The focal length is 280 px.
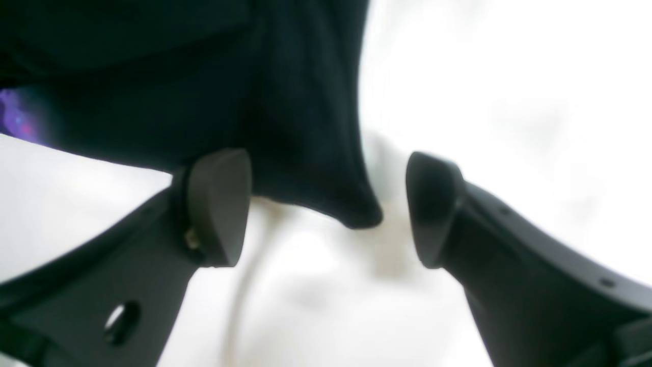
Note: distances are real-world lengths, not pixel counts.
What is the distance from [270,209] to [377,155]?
0.236 ft

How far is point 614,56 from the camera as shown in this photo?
14.4 centimetres

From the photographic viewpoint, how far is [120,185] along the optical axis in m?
0.177

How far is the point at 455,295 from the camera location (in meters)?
0.169

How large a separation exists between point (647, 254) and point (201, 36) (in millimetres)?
279

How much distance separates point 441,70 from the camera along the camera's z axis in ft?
0.509

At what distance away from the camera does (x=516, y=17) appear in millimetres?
147

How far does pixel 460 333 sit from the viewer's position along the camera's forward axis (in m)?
0.171

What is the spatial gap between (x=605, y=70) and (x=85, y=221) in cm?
32.4

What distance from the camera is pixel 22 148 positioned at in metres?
0.183

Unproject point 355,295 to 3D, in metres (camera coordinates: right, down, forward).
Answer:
(0.018, 0.070, 0.175)

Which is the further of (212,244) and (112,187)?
(112,187)

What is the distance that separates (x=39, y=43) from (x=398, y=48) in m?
0.203

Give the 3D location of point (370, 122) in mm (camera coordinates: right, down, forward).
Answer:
(25, -35, 161)

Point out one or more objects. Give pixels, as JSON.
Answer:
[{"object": "T-shirt", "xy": [305, 127]}]

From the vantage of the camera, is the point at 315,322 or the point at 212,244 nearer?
the point at 212,244

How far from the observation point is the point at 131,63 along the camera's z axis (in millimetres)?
157
